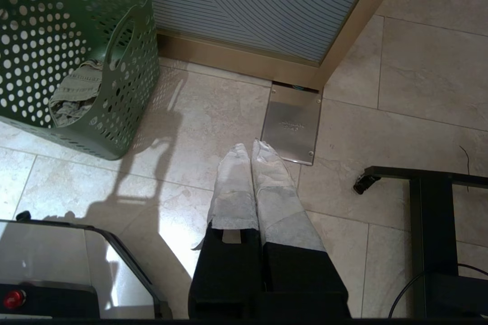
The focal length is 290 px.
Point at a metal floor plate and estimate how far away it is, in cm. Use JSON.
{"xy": [293, 111], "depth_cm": 84.5}
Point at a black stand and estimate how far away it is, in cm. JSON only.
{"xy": [450, 294], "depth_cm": 57.6}
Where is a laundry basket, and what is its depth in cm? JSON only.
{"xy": [12, 58], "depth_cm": 62.6}
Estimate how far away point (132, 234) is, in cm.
74.5
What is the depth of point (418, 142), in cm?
82.2
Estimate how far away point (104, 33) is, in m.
0.80
